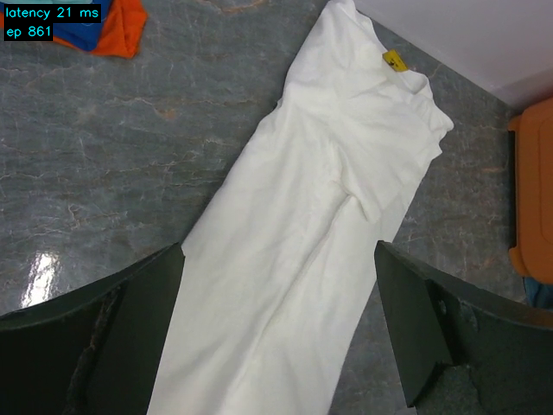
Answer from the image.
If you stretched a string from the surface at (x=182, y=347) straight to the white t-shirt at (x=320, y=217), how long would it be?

approx. 0.22m

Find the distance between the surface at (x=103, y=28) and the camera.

approx. 0.33m

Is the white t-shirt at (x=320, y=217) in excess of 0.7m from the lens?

no

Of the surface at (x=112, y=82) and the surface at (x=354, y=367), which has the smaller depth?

the surface at (x=112, y=82)

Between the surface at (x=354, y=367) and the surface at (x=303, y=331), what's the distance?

approx. 0.10m

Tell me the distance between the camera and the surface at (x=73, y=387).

approx. 0.07m

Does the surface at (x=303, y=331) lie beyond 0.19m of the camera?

yes

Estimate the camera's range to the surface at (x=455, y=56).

approx. 0.60m

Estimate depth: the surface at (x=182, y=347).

approx. 0.34m

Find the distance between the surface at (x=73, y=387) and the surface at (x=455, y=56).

approx. 0.71m

